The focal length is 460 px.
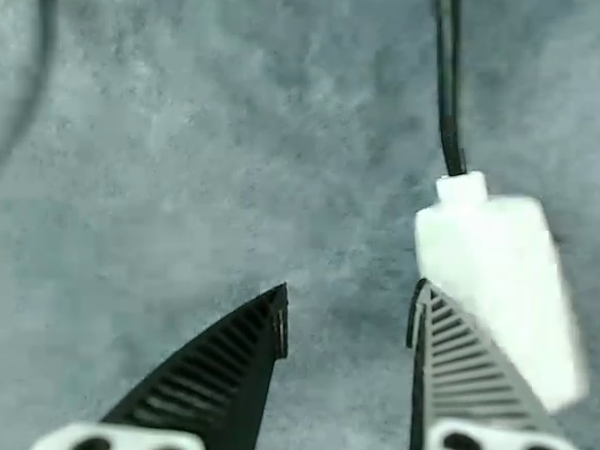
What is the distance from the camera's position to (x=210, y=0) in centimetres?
12.3

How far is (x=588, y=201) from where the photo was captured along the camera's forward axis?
0.384 ft

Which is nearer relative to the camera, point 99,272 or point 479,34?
point 479,34

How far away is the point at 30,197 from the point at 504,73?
14.0 cm

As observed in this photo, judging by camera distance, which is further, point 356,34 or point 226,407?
point 356,34

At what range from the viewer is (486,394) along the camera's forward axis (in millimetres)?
85

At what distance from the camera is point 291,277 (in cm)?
13.7

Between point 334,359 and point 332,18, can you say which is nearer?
point 332,18

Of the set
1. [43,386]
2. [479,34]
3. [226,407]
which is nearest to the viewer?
[226,407]

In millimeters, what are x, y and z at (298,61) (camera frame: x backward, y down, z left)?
(-122, -43, 0)

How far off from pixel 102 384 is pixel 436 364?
117 millimetres

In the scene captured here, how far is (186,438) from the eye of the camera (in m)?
0.075

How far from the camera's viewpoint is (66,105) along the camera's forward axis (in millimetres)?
137

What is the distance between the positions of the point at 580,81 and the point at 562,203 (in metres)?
0.030

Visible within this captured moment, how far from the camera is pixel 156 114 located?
132mm

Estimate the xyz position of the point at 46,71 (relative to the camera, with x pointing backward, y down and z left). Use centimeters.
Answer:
(-13.5, -4.4, 7.2)

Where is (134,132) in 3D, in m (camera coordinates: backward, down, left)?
(-0.135, -0.026, 0.047)

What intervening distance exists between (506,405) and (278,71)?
9.4cm

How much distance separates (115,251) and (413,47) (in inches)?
4.09

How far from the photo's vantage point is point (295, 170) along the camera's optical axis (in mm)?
129

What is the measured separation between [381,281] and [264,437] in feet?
0.220

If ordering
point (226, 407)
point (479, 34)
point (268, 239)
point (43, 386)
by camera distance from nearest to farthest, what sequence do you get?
1. point (226, 407)
2. point (479, 34)
3. point (268, 239)
4. point (43, 386)

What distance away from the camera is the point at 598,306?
0.123m
